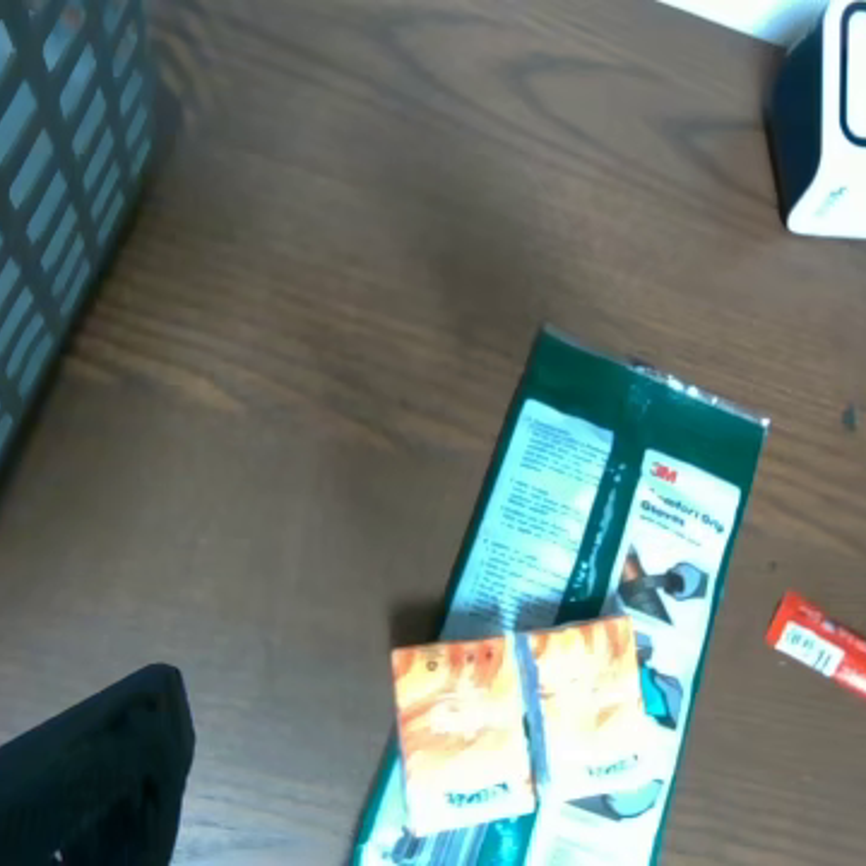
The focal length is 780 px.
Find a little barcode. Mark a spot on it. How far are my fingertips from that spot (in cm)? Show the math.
Where the fingertips would meet: pixel (521, 712), depth ≈ 9.5 cm
Little barcode: pixel (807, 648), depth ≈ 42.4 cm
Forward = object depth - fingertip depth = 42.4 - 9.5 = 32.9 cm
Right of the fingertips ≈ 15.2 cm
Down from the fingertips ≈ 8.2 cm
Distance = √(forward² + right² + down²) = √(32.9² + 15.2² + 8.2²) = 37.2 cm
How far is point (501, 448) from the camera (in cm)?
40.9
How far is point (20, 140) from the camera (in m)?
0.243
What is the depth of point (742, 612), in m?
0.421
